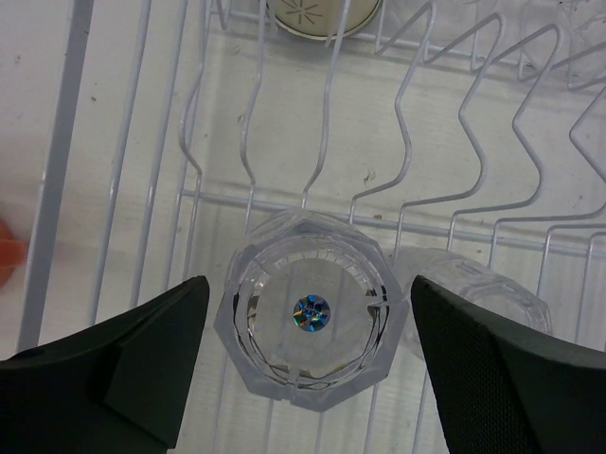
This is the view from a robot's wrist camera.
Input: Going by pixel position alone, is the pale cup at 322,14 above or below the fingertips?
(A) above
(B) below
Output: A
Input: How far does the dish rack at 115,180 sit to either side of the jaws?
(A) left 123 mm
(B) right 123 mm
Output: A
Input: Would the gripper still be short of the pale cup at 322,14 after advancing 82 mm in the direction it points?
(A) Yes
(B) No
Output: A
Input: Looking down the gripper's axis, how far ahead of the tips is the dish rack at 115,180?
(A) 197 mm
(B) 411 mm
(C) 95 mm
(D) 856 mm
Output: C
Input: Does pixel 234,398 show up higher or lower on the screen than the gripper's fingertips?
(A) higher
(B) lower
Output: B
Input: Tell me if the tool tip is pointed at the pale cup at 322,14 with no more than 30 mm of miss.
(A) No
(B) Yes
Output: A
